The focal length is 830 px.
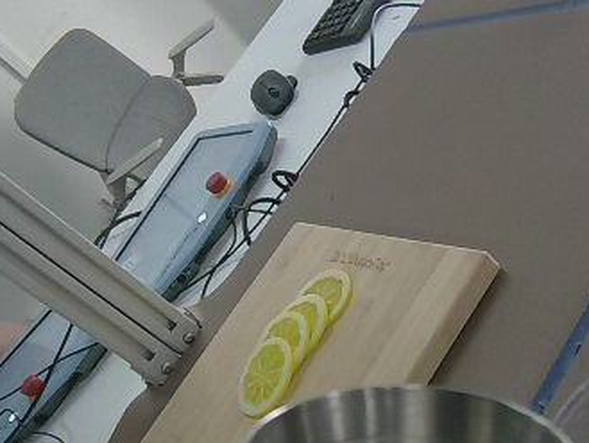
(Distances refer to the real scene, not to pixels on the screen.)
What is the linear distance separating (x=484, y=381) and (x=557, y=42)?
30.9 cm

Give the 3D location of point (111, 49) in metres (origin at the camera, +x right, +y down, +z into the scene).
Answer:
(-0.511, -0.480, 2.421)

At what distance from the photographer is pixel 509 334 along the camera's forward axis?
487 millimetres

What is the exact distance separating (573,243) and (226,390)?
28.3cm

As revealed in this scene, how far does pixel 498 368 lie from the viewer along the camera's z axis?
47.4cm

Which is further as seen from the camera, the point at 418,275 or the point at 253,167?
the point at 253,167

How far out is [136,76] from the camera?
96.24 inches

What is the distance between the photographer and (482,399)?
0.616 feet

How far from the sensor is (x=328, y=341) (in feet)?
1.895

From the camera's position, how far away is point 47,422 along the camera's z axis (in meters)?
1.114

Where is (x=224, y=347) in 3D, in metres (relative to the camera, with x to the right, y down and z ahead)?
(-0.057, 0.102, 0.672)

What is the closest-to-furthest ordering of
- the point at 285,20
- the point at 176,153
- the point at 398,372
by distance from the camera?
the point at 398,372 < the point at 176,153 < the point at 285,20

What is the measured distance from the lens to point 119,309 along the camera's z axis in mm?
706

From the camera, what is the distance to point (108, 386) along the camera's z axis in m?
1.053

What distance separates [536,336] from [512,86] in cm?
25.6

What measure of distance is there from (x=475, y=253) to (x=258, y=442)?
37.2cm

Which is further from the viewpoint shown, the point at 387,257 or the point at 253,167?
the point at 253,167

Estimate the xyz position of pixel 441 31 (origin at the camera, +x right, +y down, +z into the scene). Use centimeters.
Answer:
(14.1, -18.1, 81.0)

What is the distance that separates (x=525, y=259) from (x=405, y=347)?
9.4cm

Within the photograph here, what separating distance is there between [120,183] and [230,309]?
142.6cm

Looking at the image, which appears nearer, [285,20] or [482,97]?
[482,97]

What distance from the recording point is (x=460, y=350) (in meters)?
0.505

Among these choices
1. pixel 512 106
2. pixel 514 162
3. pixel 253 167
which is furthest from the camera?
pixel 253 167
